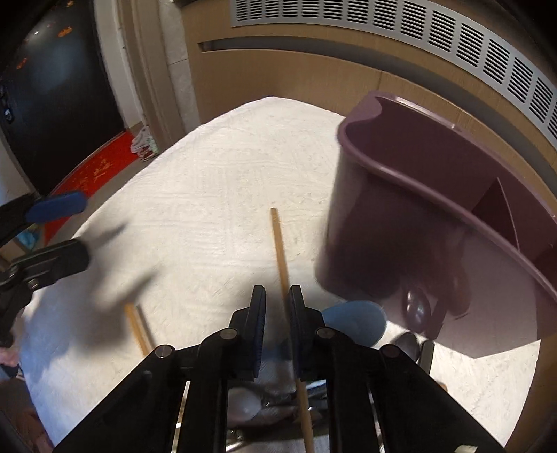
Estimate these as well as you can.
<question>Estimate the distance between the camera and pixel [222, 79]. I need it in inches.</question>
<answer>roughly 15.5 in</answer>
<question>the depth at pixel [267, 69], in inches?</question>
<answer>roughly 12.3 in</answer>
<question>Is the distance from the camera to pixel [423, 135] greater than the distance to pixel [181, 204]? (Y/N)</question>
<answer>N</answer>
